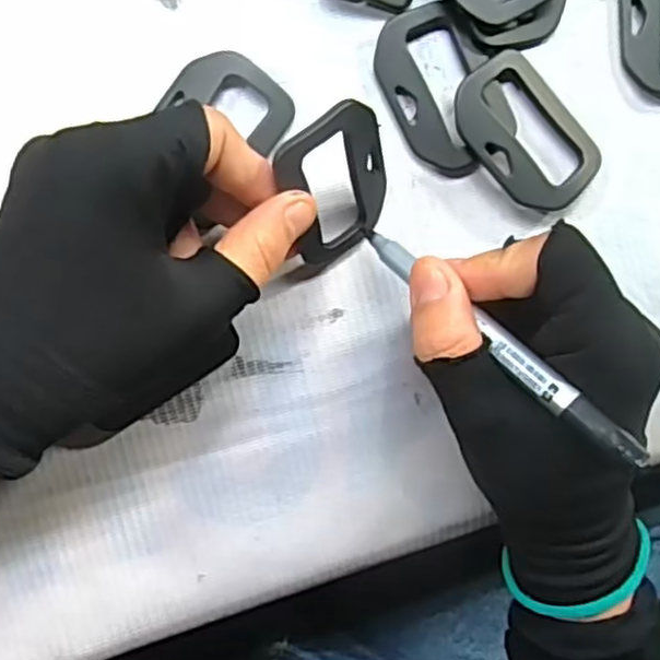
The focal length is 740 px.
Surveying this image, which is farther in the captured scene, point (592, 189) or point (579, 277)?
point (592, 189)

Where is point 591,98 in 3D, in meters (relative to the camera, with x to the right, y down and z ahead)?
(0.103, -0.091, 0.284)

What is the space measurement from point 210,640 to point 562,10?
359mm

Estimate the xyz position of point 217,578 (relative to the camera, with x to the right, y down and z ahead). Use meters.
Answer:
(-0.042, 0.092, 0.282)

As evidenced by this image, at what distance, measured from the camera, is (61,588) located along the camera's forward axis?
0.275 m

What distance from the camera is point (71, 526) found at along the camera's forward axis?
27.4 cm

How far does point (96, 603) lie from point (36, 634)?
0.023 meters

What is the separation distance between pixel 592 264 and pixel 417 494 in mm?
117

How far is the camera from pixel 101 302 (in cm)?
19.9

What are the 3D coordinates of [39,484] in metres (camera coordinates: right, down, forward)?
(-0.104, 0.055, 0.271)

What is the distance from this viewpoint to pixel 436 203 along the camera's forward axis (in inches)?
11.07

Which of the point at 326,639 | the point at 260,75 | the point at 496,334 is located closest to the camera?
the point at 496,334

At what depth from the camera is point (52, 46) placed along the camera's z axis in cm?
26.3

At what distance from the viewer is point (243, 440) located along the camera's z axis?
0.279 metres

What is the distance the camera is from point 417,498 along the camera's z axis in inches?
11.36

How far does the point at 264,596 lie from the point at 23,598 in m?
0.086

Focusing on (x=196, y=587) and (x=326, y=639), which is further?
(x=326, y=639)

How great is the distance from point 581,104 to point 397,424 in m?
0.144

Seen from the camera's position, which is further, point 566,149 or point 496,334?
point 566,149

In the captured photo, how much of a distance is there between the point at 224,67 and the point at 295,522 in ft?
0.560

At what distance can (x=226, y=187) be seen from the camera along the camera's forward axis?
0.747 ft

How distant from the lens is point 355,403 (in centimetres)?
28.4

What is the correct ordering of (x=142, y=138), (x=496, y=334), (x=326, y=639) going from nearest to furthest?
(x=142, y=138)
(x=496, y=334)
(x=326, y=639)
